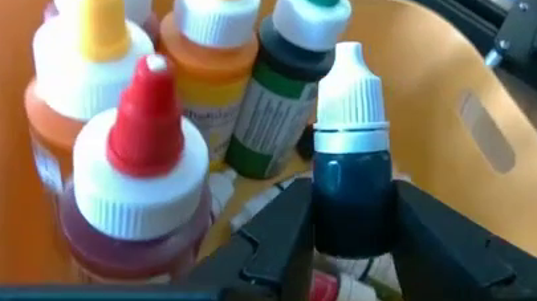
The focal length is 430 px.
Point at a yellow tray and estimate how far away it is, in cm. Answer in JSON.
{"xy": [525, 190], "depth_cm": 18.0}
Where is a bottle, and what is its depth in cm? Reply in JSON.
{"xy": [298, 32], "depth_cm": 16.2}
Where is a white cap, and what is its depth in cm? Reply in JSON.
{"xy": [134, 208], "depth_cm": 9.8}
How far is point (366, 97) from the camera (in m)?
0.100
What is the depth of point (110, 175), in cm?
9.7
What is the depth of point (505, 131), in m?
0.193
